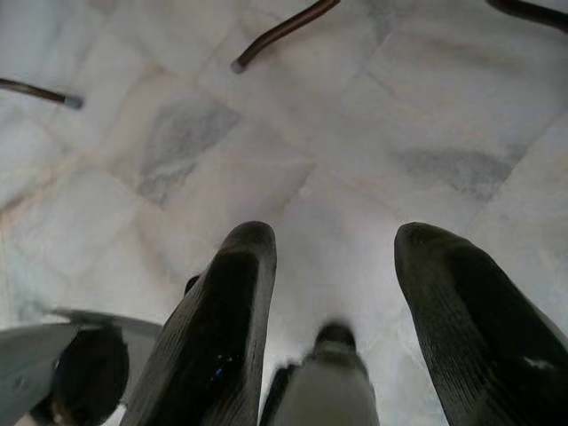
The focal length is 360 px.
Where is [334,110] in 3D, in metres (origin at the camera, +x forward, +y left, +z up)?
(0.670, -0.093, 0.189)

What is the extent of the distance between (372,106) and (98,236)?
1.959ft

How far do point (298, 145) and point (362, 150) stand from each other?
118 mm

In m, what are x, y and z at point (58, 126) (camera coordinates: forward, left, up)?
(0.812, 0.516, 0.194)

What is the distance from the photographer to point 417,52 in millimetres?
660

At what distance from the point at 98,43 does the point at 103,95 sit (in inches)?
5.51

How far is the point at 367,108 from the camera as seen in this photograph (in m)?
0.66

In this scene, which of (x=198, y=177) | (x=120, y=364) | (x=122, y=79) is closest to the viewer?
(x=120, y=364)

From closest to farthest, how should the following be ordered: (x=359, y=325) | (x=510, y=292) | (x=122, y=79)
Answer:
(x=510, y=292)
(x=359, y=325)
(x=122, y=79)

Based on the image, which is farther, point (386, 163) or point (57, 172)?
point (57, 172)

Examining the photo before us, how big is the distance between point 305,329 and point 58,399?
40.5cm

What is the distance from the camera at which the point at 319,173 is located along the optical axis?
0.66m

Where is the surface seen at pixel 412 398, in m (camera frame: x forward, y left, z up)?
(0.581, -0.208, -0.303)

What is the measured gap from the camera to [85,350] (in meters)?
0.32

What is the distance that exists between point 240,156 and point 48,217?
444mm

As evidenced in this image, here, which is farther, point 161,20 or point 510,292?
point 161,20

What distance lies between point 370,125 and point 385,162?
75 millimetres

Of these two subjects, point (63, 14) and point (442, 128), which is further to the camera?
point (63, 14)

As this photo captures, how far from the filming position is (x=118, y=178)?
742 millimetres

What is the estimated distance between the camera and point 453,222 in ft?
2.01

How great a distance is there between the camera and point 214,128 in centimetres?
71.3

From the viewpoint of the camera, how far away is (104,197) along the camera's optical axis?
2.431 feet

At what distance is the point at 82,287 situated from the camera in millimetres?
719
